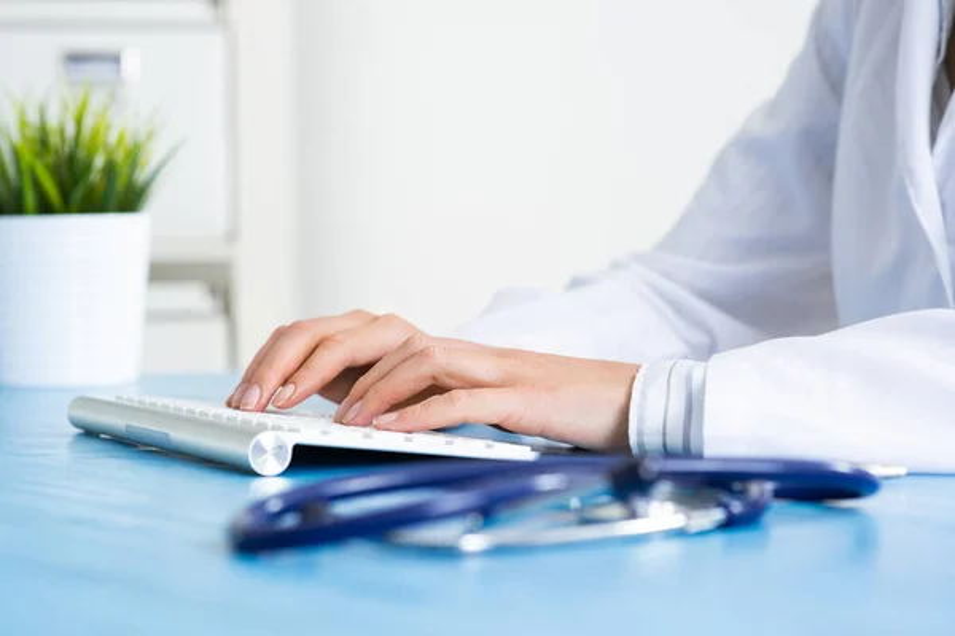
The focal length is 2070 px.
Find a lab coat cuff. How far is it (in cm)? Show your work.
Pixel: (667, 409)
Edges: (659, 453), (678, 360)
Size in pixels = √((678 - 659)² + (453 - 360)²) = 95 px
True size ≈ 4.5 cm
Depth = focal length · true size / size in pixels = 2070 · 4.5 / 95 = 98.1 cm
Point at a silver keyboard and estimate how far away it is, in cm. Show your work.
Pixel: (258, 431)
Edges: (70, 418), (538, 453)
Size in pixels = √((538 - 70)² + (453 - 418)²) = 469 px
True size ≈ 21.4 cm
Depth = focal length · true size / size in pixels = 2070 · 21.4 / 469 = 94.5 cm
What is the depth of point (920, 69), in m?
1.247
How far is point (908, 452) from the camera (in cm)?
96.7
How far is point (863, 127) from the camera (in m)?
1.354
